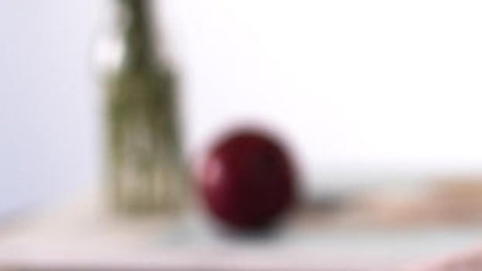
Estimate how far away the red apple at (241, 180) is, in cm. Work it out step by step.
Endpoints: (247, 126), (247, 234)
Actual size ≈ 8.6 cm
Size in pixels = 234 - 126 = 108 px
Focal length ≈ 1670 px
Depth = focal length · actual size / size in pixels = 1670 · 8.6 / 108 = 133.0 cm
